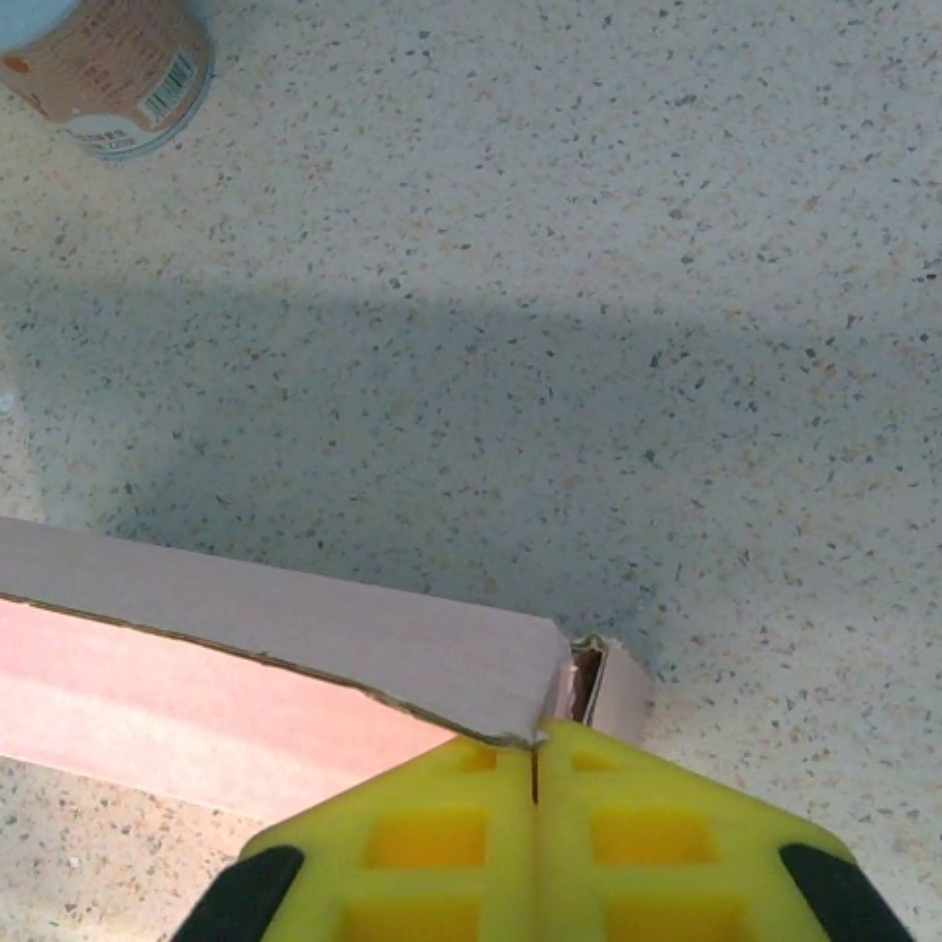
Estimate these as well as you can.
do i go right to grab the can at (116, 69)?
Nope.

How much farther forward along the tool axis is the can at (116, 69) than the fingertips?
Around 0.249 m.

